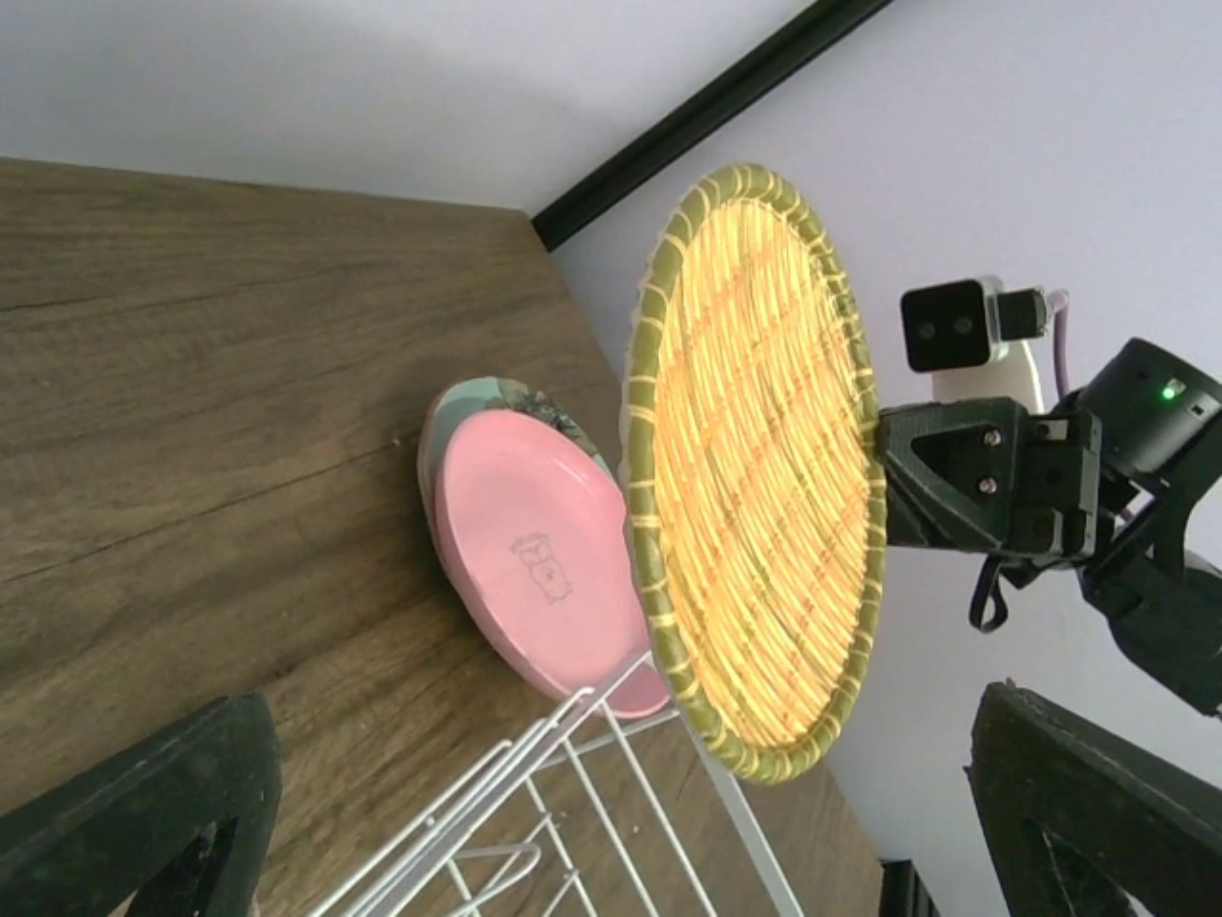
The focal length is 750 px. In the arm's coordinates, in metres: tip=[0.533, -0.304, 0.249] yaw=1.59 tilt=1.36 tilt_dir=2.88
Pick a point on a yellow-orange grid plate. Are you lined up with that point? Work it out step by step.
Yellow-orange grid plate: at (753, 472)
Going straight down, the gripper lands: below the picture
Gap right in the picture ~ 0.082 m
Gap up in the picture ~ 0.119 m
Picture right, in the arm's axes = (cos(yaw), sin(yaw)) = (cos(1.59), sin(1.59)) = (-0.019, 1.000)
Picture up, in the arm's axes = (-sin(yaw), cos(yaw)) = (-1.000, -0.019)
Move = gap right * picture right + gap up * picture up = 0.082 * (-0.019, 1.000) + 0.119 * (-1.000, -0.019) = (-0.121, 0.080) m
New position = tip + move = (0.533, -0.304) + (-0.121, 0.080) = (0.412, -0.224) m
Distance to move = sqrt((-0.121)**2 + 0.080**2) = 0.145 m
Lined up (within 0.02 m)? 0.145 >= 0.02, so no
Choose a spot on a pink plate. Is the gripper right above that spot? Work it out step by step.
Pink plate: at (527, 507)
Going straight down, the gripper lands: below the picture
Gap right in the picture ~ 0.161 m
Gap up in the picture ~ 0.269 m
Picture right, in the arm's axes = (cos(yaw), sin(yaw)) = (cos(1.59), sin(1.59)) = (-0.019, 1.000)
Picture up, in the arm's axes = (-sin(yaw), cos(yaw)) = (-1.000, -0.019)
Move = gap right * picture right + gap up * picture up = 0.161 * (-0.019, 1.000) + 0.269 * (-1.000, -0.019) = (-0.272, 0.156) m
New position = tip + move = (0.533, -0.304) + (-0.272, 0.156) = (0.261, -0.148) m
Distance to move = sqrt((-0.272)**2 + 0.156**2) = 0.314 m
Lined up (within 0.02 m)? 0.314 >= 0.02, so no
